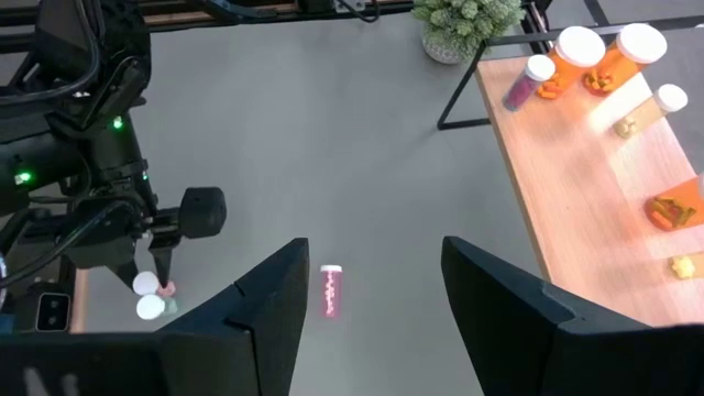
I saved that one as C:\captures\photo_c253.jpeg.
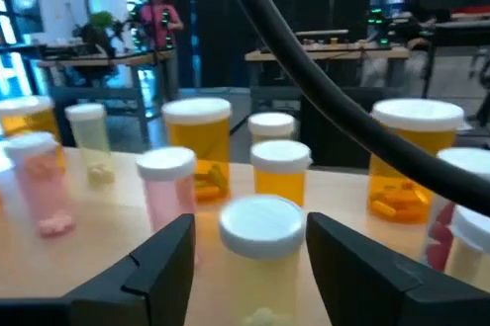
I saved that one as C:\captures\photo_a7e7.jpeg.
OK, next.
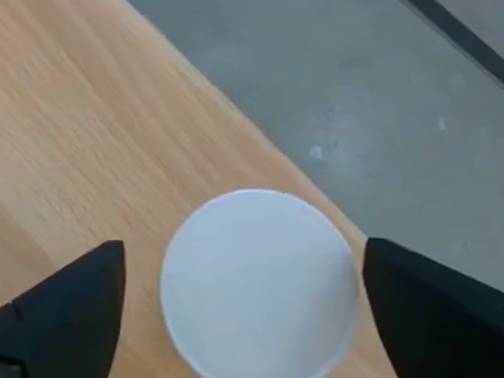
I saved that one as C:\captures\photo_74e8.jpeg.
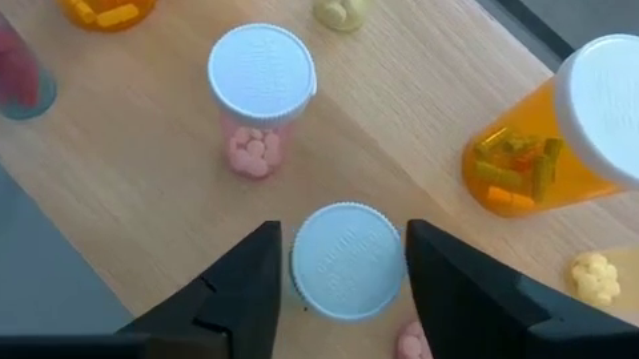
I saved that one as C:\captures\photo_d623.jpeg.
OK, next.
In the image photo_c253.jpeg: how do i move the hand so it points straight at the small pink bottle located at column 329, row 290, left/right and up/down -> 36 mm to the left / 217 mm down
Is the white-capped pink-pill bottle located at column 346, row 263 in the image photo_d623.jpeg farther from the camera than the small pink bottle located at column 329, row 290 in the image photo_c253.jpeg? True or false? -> False
